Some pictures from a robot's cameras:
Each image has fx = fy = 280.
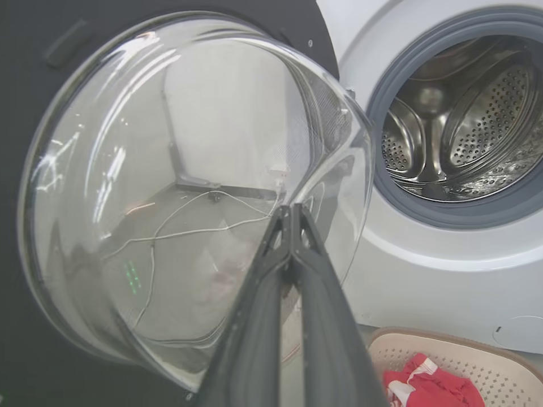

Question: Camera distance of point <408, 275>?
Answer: 53.3 centimeters

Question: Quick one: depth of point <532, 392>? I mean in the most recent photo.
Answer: 39.4 centimeters

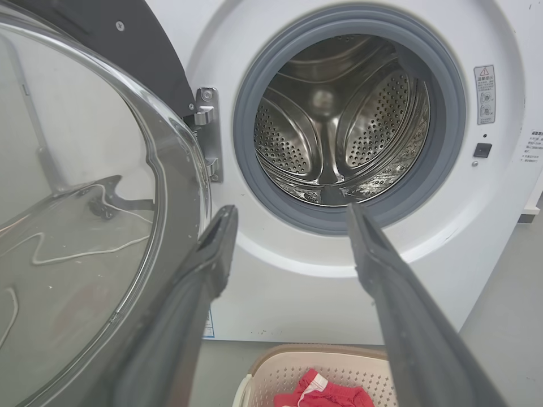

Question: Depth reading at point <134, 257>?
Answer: 31.1 centimeters

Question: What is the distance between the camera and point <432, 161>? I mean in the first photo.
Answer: 79.1 centimeters

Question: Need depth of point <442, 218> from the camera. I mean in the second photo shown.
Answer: 45.2 centimeters

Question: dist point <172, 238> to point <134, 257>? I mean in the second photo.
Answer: 4.1 centimeters

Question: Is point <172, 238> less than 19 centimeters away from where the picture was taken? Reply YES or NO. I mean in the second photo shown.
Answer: NO

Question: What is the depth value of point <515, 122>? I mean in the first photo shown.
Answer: 62.5 centimeters

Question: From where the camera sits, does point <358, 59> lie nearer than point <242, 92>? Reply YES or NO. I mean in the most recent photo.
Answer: NO

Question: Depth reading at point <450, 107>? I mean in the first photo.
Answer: 70.0 centimeters

